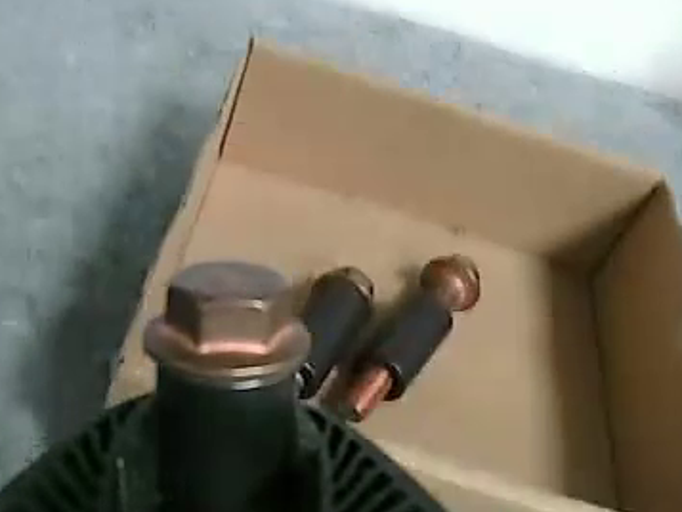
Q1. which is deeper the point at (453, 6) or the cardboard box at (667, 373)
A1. The point at (453, 6).

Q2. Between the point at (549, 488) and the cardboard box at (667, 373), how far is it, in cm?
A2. 4.9 centimeters.

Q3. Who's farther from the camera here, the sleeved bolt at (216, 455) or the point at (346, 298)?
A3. The point at (346, 298).

